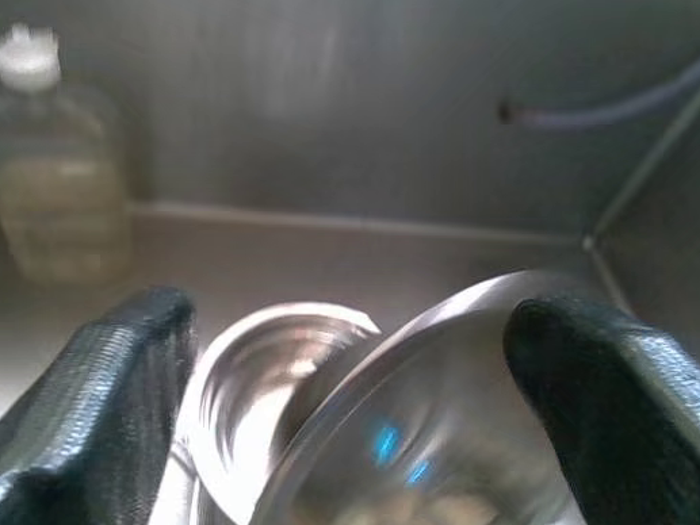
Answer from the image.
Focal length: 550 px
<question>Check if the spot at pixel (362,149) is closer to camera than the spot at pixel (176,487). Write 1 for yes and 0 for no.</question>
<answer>0</answer>
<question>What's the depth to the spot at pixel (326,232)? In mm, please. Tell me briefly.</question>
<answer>The spot at pixel (326,232) sits about 428 mm away.</answer>
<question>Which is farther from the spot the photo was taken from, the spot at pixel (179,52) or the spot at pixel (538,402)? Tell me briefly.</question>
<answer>The spot at pixel (179,52), it's more distant.</answer>
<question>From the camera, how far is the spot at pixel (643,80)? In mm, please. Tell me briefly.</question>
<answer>The depth is 371 mm.</answer>
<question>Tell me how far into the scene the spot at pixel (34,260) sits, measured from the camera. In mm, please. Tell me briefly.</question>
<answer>Close to 337 mm.</answer>
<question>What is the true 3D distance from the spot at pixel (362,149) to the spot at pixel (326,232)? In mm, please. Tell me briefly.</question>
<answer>Just about 76 mm.</answer>
